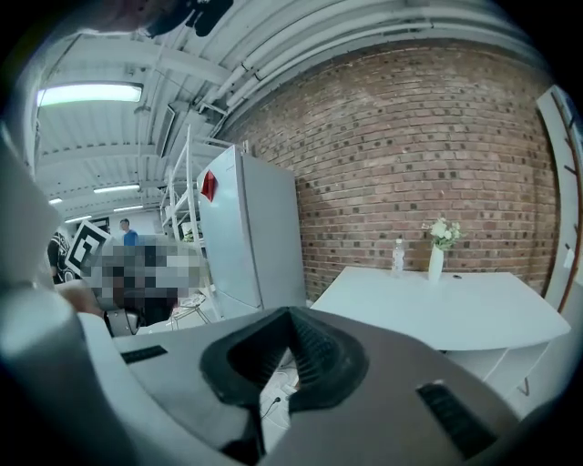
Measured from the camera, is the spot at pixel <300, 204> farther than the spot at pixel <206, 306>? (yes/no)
no
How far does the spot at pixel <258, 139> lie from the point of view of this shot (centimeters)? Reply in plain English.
It's 124.1 cm away.
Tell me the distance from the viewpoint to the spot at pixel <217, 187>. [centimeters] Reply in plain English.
About 67.7 cm from the camera.
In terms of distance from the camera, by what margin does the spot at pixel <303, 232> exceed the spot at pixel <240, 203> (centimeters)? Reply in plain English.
Around 51.4 cm, I think.
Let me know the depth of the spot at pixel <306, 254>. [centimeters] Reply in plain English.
Roughly 115.0 cm.
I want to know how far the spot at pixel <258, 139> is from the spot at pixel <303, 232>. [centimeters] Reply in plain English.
I get 107.7 cm.
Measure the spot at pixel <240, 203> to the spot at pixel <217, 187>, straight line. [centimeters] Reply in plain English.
About 20.9 cm apart.
